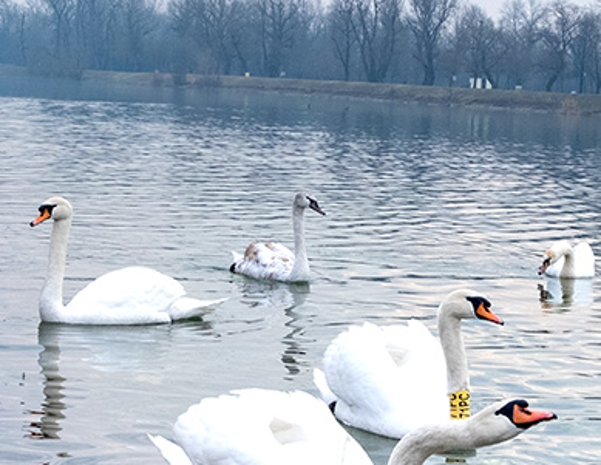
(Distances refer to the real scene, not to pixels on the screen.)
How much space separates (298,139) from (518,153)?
8.24 metres

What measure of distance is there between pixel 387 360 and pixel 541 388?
274 cm

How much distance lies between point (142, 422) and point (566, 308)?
8598mm

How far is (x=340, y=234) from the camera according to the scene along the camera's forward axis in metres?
24.5

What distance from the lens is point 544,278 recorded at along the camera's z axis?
65.4 ft

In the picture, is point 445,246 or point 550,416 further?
point 445,246

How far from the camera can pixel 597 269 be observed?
73.2 feet

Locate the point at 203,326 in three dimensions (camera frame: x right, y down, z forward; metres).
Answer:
(-1.08, 1.05, 15.36)

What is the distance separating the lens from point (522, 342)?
15.4 meters

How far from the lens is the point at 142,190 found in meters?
29.9

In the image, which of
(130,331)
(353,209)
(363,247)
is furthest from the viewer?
(353,209)

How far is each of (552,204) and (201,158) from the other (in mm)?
11925

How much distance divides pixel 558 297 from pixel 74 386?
345 inches

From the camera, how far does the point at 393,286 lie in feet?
62.1

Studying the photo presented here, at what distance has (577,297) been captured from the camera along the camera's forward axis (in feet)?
62.1

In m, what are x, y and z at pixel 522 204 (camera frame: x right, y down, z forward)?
(5.02, -0.63, 32.32)

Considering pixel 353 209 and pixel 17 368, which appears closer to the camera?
pixel 17 368

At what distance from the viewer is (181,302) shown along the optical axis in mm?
15183

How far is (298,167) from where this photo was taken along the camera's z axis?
39.8m

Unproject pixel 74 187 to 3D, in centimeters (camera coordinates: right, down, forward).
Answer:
(-492, -98, 2998)

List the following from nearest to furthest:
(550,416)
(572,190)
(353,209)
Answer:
(550,416), (353,209), (572,190)

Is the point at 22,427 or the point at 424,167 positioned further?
the point at 424,167

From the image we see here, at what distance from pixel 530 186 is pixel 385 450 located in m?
27.9
